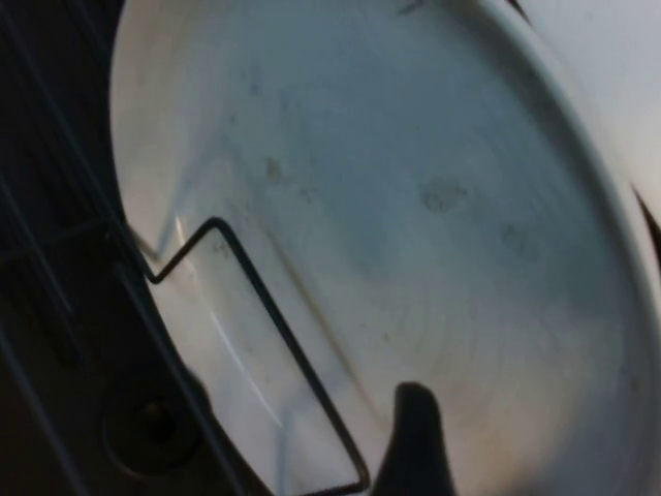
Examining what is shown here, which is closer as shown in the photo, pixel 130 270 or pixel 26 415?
pixel 26 415

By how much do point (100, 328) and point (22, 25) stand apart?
0.144m

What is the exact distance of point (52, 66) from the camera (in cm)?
28.6

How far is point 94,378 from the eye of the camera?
0.251m

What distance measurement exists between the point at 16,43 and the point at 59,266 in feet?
0.348

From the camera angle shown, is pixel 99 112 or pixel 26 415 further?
pixel 99 112

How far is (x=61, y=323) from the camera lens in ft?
0.829

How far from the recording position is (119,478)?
242mm

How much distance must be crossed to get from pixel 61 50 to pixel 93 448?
179 millimetres

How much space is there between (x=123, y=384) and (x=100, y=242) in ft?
0.202

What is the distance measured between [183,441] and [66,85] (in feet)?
0.551

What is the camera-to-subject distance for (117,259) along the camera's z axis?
0.269 metres

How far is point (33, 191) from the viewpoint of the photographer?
264 mm

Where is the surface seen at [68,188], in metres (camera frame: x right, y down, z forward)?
(-0.109, -0.029, 0.271)

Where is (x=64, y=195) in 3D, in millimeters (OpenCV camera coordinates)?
(-110, -25, 269)

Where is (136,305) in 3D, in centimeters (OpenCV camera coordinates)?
(-7.9, 2.1, 26.6)

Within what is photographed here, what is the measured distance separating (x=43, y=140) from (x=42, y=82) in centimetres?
2.9

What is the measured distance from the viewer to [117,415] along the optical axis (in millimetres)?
250

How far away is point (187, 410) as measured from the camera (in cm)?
26.3

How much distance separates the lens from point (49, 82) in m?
0.283
